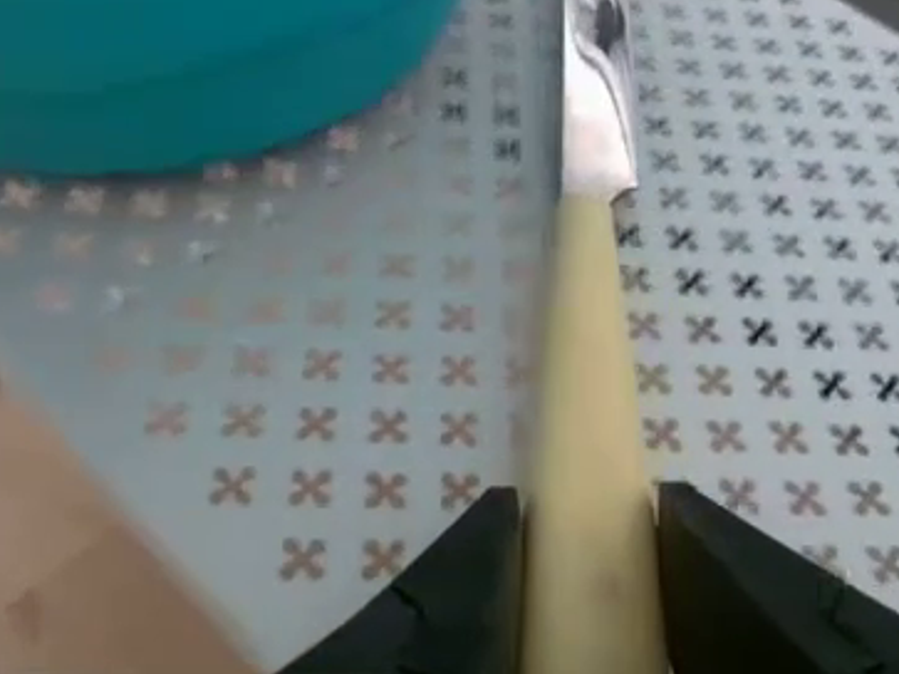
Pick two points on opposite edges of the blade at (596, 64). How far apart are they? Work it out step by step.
True size ≈ 1.4 cm
Edges: (565, 64), (627, 64)
Size in the image = 627 - 565 = 62 px
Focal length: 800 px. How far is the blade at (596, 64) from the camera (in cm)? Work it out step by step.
Depth = focal length · true size / size in the image = 800 · 1.4 / 62 = 18.1 cm
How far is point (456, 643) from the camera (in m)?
0.06
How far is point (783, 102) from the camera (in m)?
0.19
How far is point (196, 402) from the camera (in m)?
0.12
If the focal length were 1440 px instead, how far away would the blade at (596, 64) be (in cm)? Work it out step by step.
Depth = focal length · true size / size in the image = 1440 · 1.4 / 62 = 32.5 cm
